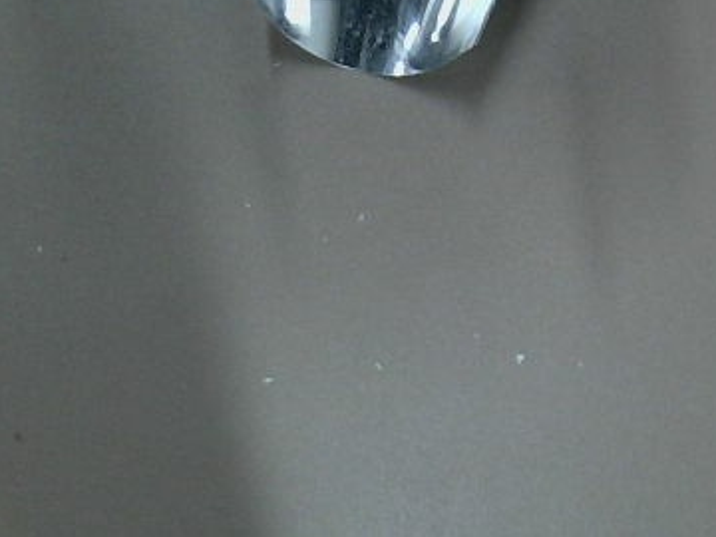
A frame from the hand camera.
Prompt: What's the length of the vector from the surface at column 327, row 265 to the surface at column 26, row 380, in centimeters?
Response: 10.3 centimeters.

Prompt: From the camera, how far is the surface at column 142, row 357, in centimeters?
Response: 30.4 centimeters.

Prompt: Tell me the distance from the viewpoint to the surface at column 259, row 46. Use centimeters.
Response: 29.2 centimeters.

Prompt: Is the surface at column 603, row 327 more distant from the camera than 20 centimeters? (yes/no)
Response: Yes.

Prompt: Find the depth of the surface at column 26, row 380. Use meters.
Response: 0.307 meters.

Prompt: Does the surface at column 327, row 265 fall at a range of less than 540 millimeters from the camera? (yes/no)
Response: Yes.

